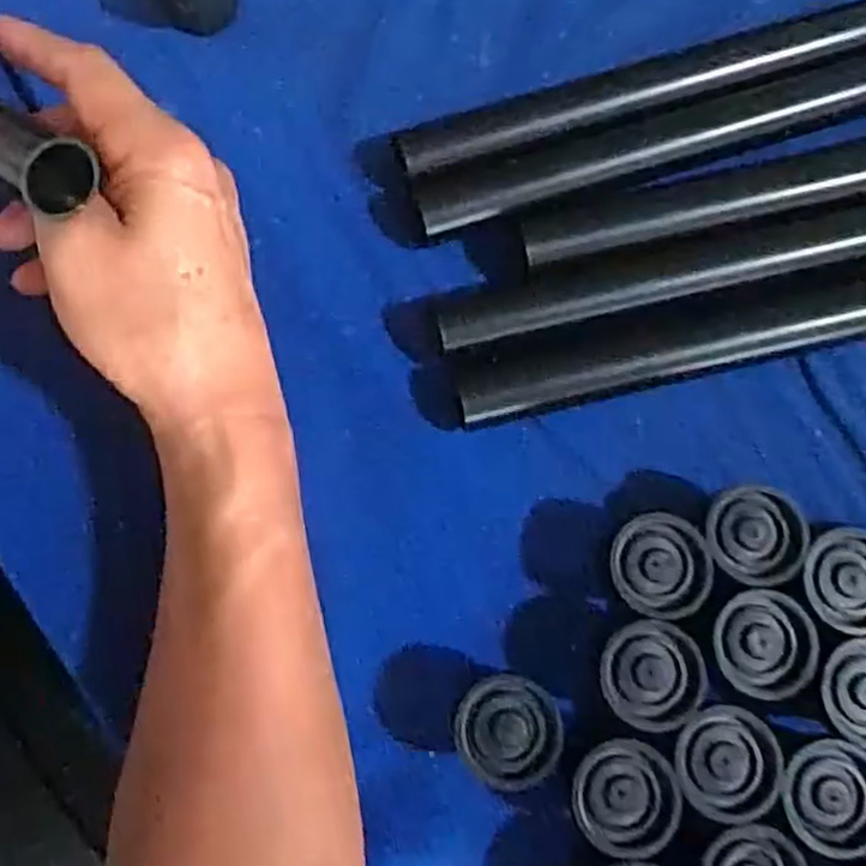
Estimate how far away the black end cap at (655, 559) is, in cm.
30.0
